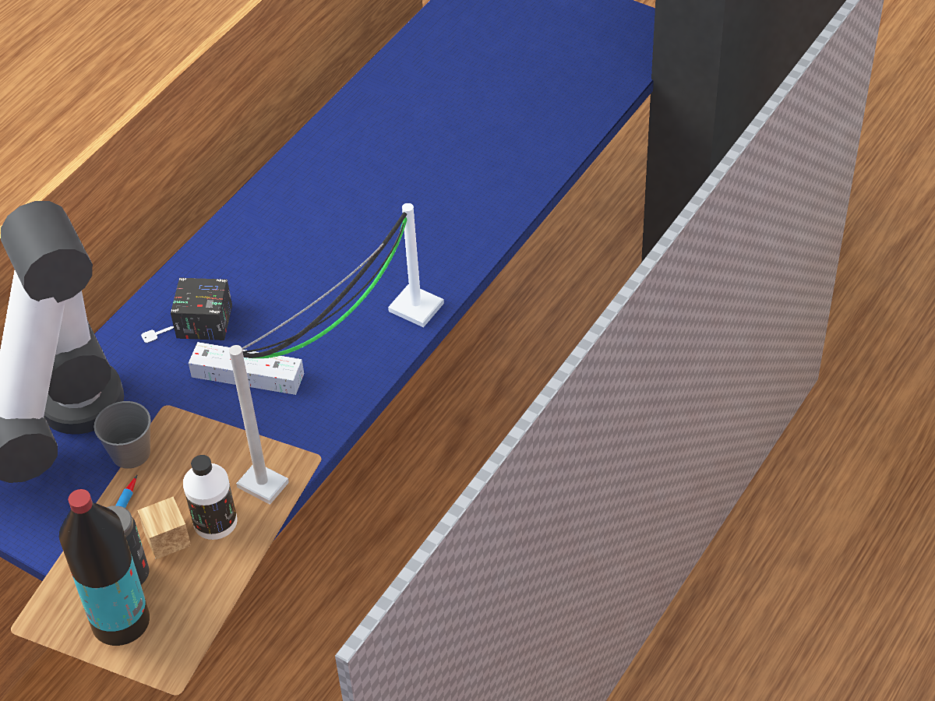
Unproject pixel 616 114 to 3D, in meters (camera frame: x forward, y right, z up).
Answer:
(3.402, 0.282, 0.446)

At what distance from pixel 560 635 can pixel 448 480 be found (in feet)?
2.913

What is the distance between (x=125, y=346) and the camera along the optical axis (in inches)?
120.65

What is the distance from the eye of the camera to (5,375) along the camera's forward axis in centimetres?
274.7

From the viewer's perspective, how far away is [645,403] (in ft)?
9.859

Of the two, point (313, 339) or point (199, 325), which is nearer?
point (313, 339)

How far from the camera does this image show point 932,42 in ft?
15.952

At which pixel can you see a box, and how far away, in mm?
(258,371), 2967 mm

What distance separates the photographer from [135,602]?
2629mm

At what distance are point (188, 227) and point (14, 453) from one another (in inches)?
35.06

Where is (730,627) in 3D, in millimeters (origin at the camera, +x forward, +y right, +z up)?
(3690, 538, -567)

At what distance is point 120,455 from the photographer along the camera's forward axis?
9.360 ft

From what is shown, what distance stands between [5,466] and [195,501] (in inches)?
12.09

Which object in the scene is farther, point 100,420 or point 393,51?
point 393,51

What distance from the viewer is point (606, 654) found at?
344.8 centimetres

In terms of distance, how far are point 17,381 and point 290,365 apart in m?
0.455

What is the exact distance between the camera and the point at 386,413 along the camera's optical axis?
409.1 centimetres

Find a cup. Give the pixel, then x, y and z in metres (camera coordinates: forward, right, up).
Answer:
[125, 433], at (2.919, -0.555, -0.134)

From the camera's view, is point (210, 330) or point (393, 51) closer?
point (210, 330)
